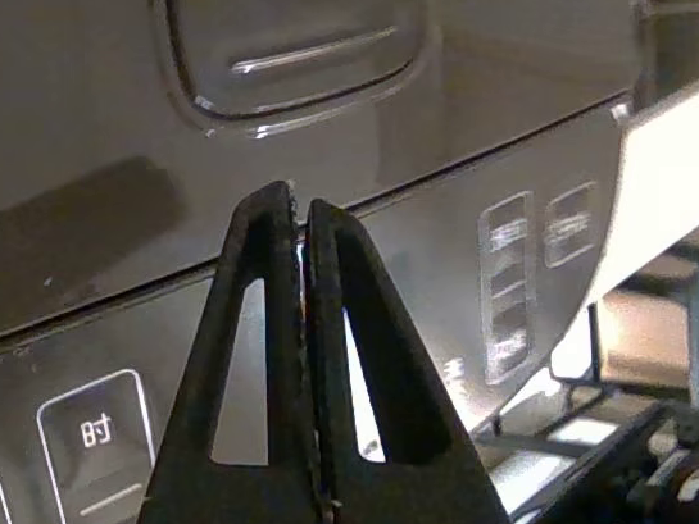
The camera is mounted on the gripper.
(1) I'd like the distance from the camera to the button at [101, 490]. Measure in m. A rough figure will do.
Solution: 0.14 meters
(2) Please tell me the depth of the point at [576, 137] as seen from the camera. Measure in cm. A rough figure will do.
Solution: 22 centimeters
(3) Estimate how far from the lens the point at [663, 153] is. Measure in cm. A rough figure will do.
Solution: 65 centimeters
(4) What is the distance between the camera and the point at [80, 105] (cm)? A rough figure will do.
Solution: 13 centimeters
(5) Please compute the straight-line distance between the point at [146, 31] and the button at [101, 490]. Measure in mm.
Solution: 79 millimeters
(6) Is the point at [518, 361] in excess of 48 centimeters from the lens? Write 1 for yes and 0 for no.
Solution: 0
